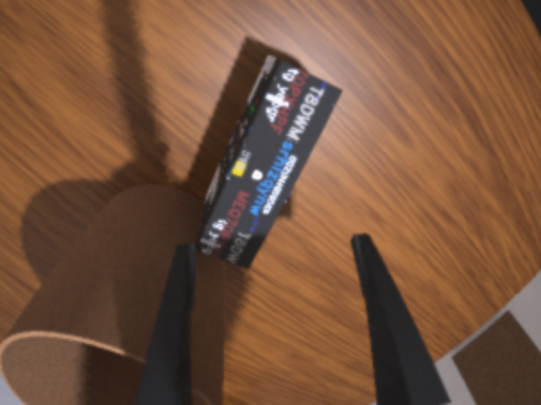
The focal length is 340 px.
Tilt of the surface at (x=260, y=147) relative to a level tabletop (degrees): 0
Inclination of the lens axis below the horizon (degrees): 63
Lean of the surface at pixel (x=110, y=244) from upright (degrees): 2
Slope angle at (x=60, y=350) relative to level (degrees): 89
